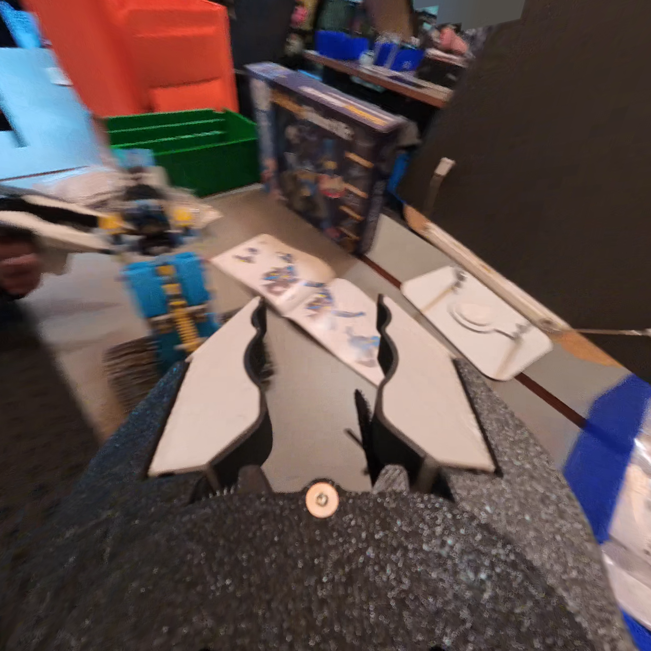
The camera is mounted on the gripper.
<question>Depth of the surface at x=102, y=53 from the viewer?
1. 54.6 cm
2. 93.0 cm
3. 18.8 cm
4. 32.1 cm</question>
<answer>1</answer>
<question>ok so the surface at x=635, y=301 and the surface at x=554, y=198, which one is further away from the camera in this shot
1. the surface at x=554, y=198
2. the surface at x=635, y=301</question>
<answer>1</answer>
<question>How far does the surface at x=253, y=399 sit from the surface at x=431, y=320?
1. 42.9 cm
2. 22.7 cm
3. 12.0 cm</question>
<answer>1</answer>
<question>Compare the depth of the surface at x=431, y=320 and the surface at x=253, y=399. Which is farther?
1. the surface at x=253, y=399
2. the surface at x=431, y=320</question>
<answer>2</answer>
